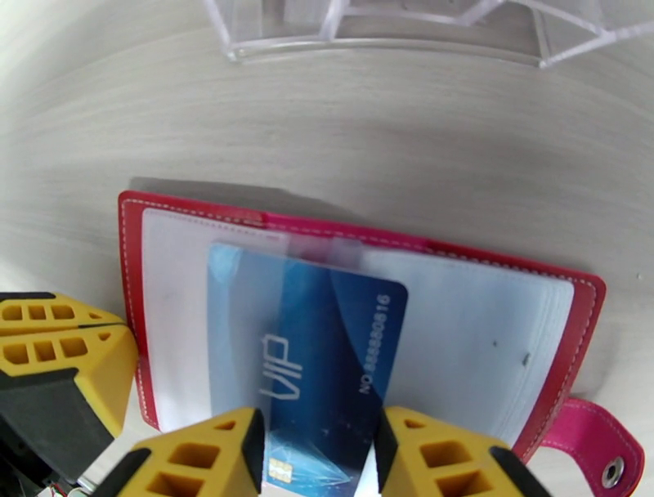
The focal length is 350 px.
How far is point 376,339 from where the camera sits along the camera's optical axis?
8.3 cm

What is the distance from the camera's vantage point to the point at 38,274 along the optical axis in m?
0.137

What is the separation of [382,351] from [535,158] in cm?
6.4

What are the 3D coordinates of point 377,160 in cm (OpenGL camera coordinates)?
(1.3, 2.4, -8.6)

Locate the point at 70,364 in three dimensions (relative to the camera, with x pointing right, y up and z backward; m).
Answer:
(-0.078, -0.034, -0.078)

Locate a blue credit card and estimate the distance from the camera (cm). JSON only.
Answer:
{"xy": [327, 343], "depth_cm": 8.6}

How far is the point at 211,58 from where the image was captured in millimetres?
90

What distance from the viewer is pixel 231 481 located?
56 mm

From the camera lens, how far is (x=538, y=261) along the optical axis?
80 millimetres

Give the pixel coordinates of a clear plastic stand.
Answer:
(384, 33)

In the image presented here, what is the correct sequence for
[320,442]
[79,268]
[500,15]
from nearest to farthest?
[500,15]
[320,442]
[79,268]

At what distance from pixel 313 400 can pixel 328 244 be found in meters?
0.044

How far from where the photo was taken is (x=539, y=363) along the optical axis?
0.079 metres

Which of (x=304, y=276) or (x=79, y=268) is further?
(x=79, y=268)

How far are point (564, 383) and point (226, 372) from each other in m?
0.105

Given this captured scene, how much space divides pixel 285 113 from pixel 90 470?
29.4 centimetres

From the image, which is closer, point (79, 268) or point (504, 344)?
point (504, 344)

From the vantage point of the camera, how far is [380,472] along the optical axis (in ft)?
0.264

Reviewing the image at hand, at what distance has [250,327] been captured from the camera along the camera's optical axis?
3.64 inches
